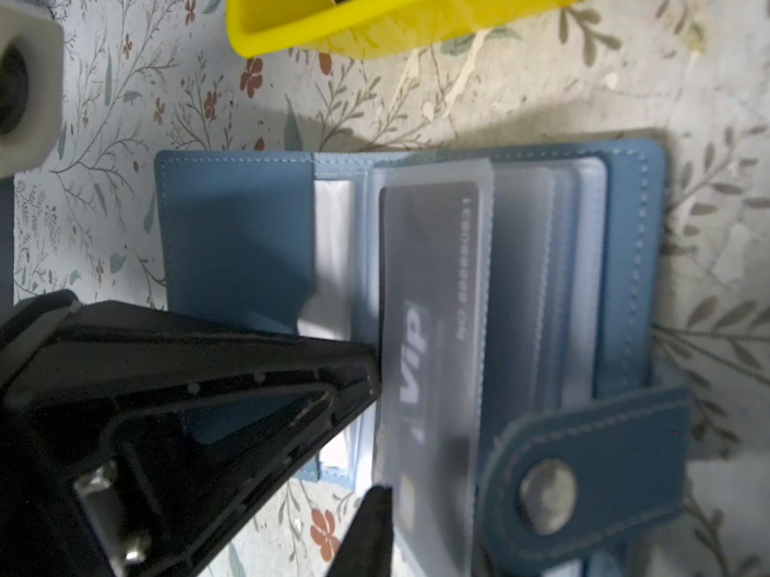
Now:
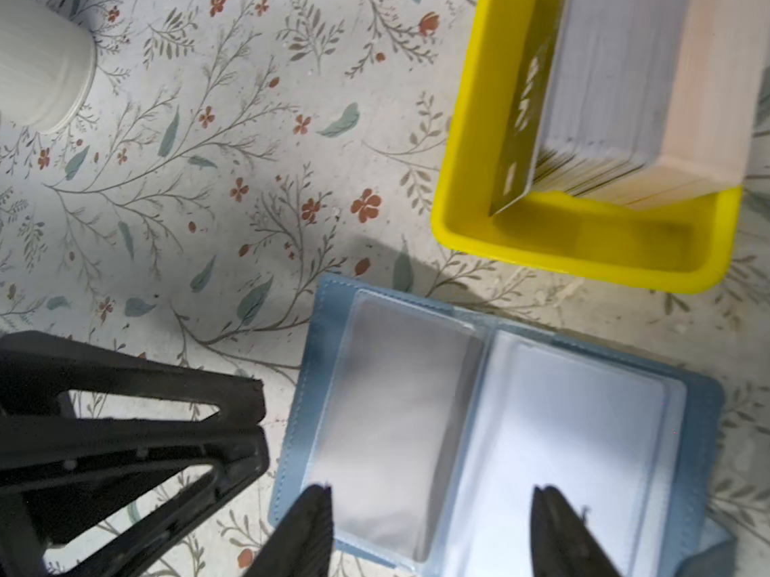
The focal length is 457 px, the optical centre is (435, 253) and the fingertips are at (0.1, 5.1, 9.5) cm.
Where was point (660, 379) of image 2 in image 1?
[564, 165]
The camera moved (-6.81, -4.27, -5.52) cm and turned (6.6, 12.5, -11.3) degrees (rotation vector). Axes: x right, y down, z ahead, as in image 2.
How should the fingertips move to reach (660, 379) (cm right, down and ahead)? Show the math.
In image 1: (564, 165)
Lens distortion: small
With the camera's turn undone = (564, 165) rotated by (-6.6, -12.5, 11.3) degrees = (469, 237)
Disparity in x = 469 − 660 = -191 px
Pixels from centre = 469 − 435 = 34 px
Depth = (focal length × move right − pixels from centre × move ahead) / disparity = (457 × (-6.81) − 34 × (-5.52)) / (-191) = (-3112.17 − (-187.68)) / (-191) = -2924.49 / (-191) = 15.3 cm
Right of the camera ≈ 7.6 cm
Down from the camera ≈ 3.9 cm
Offset = (right, down, depth) − fingertips = (7.6, 3.9, 15.3) − (0.1, 5.1, 9.5) = (7.5, -1.2, 5.8) cm
Would closing now pinch that exact spot? no
